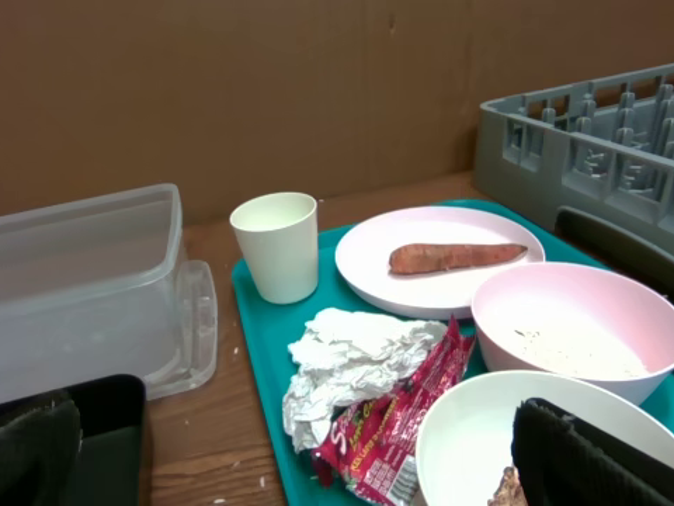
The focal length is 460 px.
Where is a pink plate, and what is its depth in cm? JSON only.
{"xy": [428, 295], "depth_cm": 39.3}
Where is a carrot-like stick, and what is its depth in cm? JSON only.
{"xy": [419, 259], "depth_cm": 40.9}
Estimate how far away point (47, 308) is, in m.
0.289
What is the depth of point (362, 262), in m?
0.455
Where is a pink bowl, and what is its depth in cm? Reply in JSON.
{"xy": [538, 294], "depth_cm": 34.0}
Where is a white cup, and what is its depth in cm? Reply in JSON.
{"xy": [291, 236], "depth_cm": 37.0}
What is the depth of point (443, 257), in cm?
40.9
